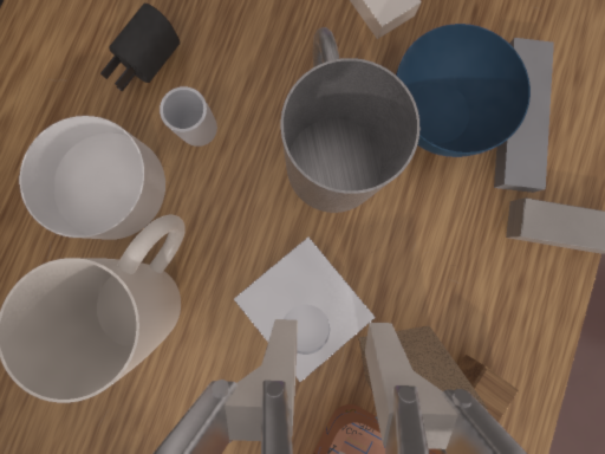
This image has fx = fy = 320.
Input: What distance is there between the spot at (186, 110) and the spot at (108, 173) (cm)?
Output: 7.4 centimetres
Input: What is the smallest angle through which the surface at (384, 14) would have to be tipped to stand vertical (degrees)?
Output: 89°
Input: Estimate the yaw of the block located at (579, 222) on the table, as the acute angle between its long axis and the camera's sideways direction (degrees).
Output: 10°
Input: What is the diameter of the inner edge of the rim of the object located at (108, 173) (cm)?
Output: 7.9 centimetres
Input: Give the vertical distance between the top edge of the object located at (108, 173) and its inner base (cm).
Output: 2.7 centimetres
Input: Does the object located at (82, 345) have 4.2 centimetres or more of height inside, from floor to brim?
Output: yes
